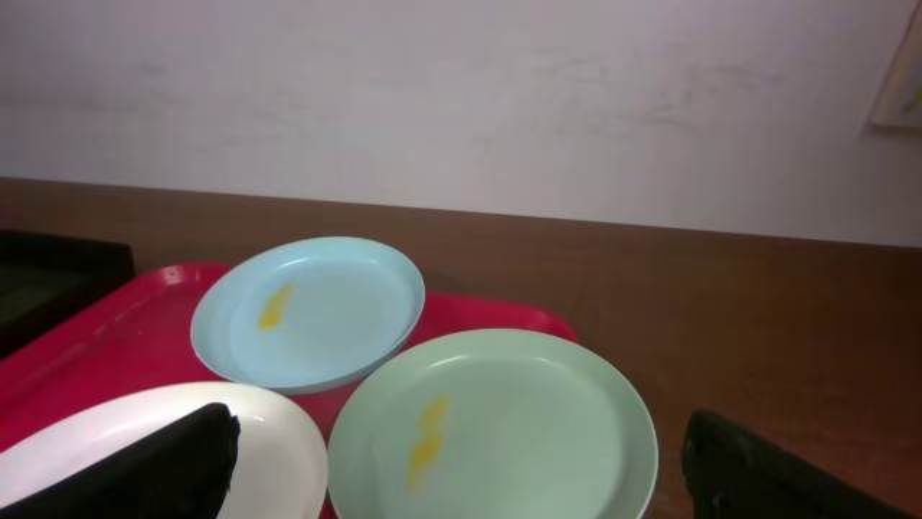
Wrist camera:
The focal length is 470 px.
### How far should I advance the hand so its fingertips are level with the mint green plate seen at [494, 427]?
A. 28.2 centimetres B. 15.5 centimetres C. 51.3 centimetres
B

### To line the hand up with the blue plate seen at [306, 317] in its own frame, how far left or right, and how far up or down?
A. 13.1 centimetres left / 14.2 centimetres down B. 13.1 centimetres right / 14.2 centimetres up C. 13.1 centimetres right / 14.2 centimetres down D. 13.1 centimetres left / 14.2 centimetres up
A

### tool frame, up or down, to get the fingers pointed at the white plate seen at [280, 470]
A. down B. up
A

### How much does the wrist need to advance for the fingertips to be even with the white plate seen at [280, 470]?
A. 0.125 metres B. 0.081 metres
A

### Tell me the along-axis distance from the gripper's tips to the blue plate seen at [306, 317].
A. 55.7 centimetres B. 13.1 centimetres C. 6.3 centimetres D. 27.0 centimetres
D

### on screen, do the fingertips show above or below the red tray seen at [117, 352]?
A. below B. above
A

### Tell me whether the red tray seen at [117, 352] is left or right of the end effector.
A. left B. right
A

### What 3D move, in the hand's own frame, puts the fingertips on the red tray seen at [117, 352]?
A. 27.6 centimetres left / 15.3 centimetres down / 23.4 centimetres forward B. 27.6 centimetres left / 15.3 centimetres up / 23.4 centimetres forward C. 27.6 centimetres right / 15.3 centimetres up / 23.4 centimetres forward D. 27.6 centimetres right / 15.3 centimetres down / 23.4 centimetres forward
A

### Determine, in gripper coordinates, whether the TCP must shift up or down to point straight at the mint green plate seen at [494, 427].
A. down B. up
A

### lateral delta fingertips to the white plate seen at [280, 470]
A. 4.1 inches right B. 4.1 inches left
B

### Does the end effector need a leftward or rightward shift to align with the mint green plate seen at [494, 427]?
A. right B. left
A

